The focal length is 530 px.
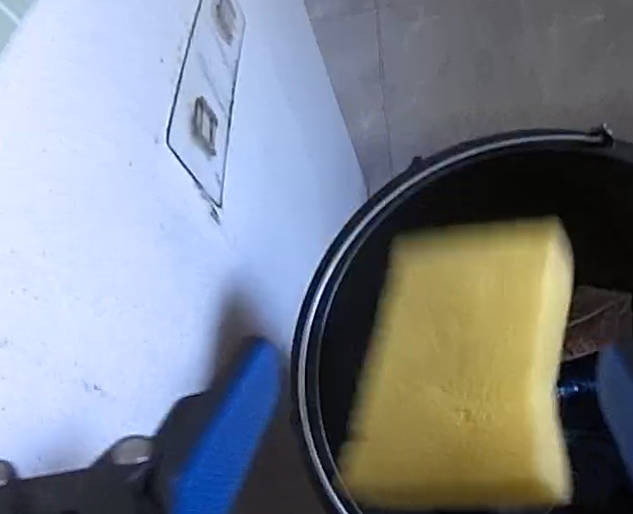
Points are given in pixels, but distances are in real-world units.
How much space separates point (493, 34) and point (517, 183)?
3.449 ft

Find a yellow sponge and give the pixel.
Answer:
[469,367]

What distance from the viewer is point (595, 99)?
994 mm

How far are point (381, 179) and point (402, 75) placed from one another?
0.291 metres

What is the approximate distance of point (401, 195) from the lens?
0.860 ft

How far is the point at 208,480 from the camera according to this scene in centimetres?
8.4

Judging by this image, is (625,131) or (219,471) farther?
(625,131)

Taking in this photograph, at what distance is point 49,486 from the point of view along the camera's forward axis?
7.7cm

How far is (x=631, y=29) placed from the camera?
104.4cm

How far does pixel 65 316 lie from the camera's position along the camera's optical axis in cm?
17.1

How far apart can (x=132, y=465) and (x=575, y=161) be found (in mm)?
256

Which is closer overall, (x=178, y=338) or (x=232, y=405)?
(x=232, y=405)

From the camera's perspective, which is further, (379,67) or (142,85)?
(379,67)

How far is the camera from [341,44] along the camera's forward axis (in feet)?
4.109

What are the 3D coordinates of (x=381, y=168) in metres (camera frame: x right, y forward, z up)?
(0.133, 1.066, 0.182)

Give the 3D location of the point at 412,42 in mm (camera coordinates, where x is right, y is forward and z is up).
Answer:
(221, 1197, 523)

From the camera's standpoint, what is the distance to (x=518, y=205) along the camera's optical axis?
0.282m

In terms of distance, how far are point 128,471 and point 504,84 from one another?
3.834 feet
